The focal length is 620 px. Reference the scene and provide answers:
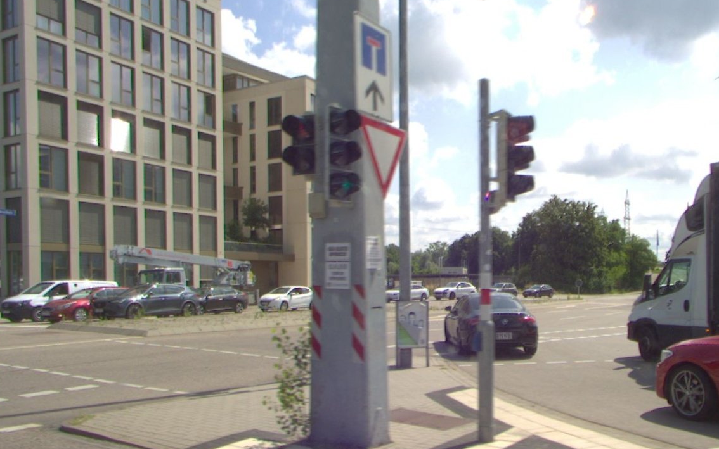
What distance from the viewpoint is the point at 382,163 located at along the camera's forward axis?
6221 mm

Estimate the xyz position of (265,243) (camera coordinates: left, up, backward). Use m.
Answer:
(9.88, -2.07, -68.40)

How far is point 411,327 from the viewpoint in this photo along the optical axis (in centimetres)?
1197

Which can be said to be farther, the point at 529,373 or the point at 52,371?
the point at 52,371

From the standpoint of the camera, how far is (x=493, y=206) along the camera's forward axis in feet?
19.7

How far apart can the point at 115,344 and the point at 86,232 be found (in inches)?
1378

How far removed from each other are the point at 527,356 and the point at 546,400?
5757 mm

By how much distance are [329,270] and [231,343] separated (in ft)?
169

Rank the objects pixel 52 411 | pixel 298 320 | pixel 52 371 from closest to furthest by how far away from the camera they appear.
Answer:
pixel 52 411 < pixel 52 371 < pixel 298 320

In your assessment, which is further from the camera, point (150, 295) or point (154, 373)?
point (150, 295)

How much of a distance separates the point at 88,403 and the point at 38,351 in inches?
274

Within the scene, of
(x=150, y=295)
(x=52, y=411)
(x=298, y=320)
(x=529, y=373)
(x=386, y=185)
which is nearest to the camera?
(x=386, y=185)

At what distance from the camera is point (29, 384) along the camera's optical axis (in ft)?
33.4

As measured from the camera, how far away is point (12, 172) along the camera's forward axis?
47.2 metres

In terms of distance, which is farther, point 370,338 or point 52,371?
point 52,371

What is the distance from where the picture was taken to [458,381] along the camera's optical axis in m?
9.99

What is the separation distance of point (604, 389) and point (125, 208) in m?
47.5

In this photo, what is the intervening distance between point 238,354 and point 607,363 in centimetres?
814

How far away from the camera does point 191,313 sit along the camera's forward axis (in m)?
26.2

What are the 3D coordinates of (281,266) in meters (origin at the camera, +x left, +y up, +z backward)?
(8.41, -4.54, -70.46)

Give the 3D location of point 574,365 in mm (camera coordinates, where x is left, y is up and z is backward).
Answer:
(-4406, -2752, -12175)

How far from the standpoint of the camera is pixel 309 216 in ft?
226

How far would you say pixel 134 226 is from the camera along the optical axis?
51.6m
